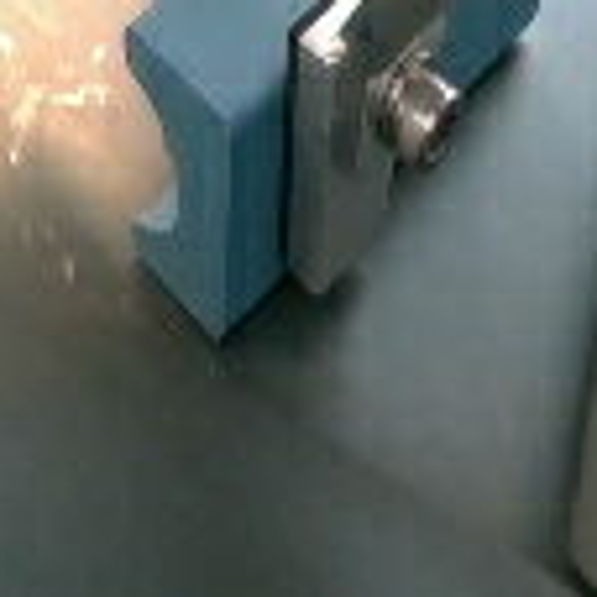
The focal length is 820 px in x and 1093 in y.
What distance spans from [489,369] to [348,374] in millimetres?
26

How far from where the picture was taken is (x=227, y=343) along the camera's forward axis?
5.56 inches

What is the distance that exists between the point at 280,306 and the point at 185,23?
41 millimetres

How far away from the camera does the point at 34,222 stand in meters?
0.148

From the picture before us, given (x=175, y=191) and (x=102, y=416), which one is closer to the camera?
(x=102, y=416)

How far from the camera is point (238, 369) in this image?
13.9 cm

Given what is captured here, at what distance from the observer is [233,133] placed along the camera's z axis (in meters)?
0.119

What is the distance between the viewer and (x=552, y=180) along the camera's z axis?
17.4 centimetres

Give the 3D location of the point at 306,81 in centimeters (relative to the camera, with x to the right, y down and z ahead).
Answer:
(0.1, -2.4, 12.0)

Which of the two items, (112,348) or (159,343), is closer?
(112,348)

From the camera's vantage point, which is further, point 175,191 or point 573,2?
point 573,2

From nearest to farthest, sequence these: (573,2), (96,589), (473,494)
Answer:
(96,589) → (473,494) → (573,2)

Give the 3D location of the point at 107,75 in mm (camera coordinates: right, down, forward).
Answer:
(-39, -34, 167)

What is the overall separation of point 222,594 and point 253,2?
8.1 centimetres

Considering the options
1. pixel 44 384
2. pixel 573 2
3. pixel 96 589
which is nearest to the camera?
pixel 96 589

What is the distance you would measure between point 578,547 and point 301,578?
0.059 metres

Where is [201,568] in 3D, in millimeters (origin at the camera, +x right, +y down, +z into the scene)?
(-9, 19, 76)

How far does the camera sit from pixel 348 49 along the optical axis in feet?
0.379

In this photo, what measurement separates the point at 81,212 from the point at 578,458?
0.095m

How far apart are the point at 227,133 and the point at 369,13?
0.077ft

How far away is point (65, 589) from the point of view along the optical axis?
0.063 meters

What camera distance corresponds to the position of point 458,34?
16.2cm

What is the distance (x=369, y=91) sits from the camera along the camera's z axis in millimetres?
119
